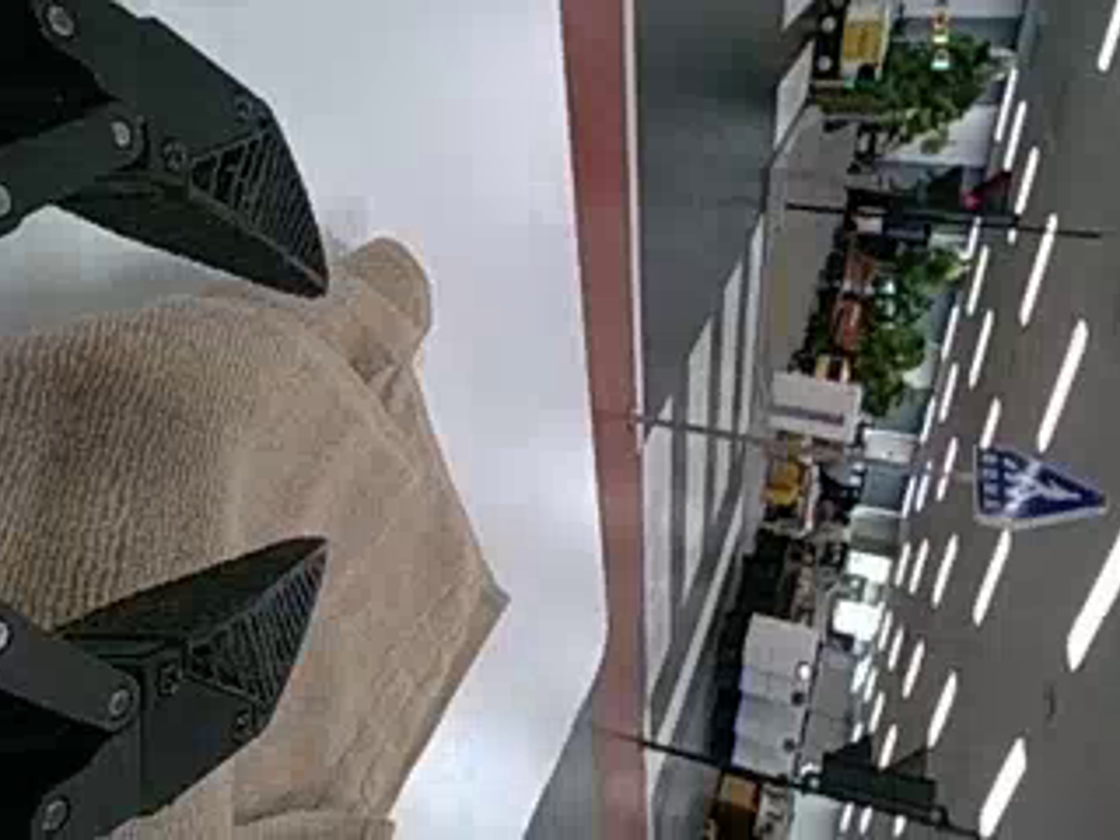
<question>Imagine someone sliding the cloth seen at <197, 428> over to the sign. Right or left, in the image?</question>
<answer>right</answer>
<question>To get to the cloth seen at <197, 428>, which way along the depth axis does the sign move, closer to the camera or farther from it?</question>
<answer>closer</answer>
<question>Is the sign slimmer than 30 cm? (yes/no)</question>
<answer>no</answer>
